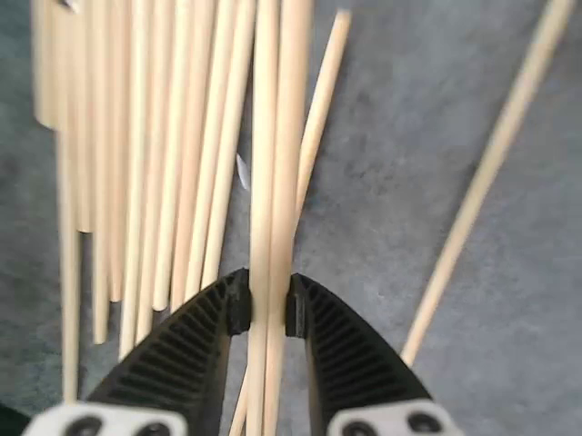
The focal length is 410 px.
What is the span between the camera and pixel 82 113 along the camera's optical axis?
139 mm

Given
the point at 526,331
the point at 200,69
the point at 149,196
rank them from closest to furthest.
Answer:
the point at 200,69
the point at 149,196
the point at 526,331

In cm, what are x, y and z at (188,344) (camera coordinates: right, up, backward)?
(-2.6, -2.9, -9.5)

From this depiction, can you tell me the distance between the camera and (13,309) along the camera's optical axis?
0.577 feet

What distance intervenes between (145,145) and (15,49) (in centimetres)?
4.9

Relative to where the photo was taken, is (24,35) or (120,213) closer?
(24,35)

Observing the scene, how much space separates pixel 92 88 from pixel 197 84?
0.120 ft

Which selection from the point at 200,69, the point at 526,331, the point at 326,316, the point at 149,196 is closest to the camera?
the point at 326,316

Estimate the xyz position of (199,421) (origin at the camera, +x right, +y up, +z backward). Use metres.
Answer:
(-0.019, -0.038, -0.077)

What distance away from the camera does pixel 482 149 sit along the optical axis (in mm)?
146

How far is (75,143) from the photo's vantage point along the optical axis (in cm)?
14.3

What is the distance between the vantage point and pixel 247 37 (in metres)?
0.12

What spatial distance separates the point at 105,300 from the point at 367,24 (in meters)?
0.15

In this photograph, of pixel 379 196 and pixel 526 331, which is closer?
pixel 379 196

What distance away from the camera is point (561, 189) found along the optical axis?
0.502 ft

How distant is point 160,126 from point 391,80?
79mm

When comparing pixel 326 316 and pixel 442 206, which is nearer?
pixel 326 316

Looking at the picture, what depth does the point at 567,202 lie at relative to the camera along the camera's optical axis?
0.15 metres

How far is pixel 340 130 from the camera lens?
14.3 centimetres

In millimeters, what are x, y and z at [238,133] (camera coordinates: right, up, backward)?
(-21, 30, -144)

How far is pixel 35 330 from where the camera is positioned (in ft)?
0.59

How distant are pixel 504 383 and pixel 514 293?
52 mm

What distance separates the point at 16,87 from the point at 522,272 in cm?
19.9
